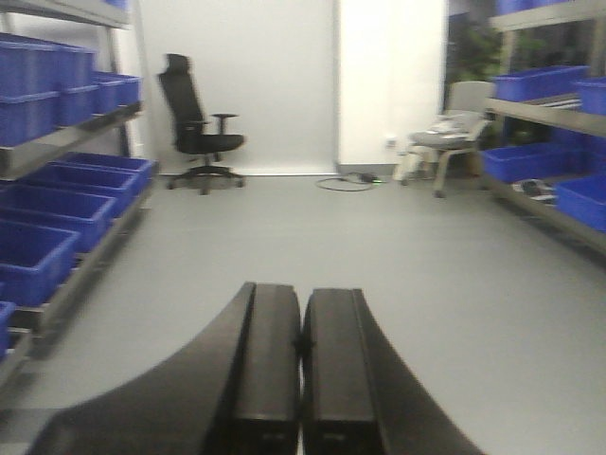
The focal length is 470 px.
Input: Pixel (506, 391) — depth, in m? Roughly is fine.
Output: 1.4
Input: 3 metres — is pixel (462, 313) closer than that to the camera? (yes/no)
Output: Yes
Input: Is pixel (350, 119) more in the foreground than pixel (222, 400)? (yes/no)
Output: No
Input: Determine whether pixel (136, 246) is positioned at a distance of less than 1 metre from the camera. (yes/no)
Output: No
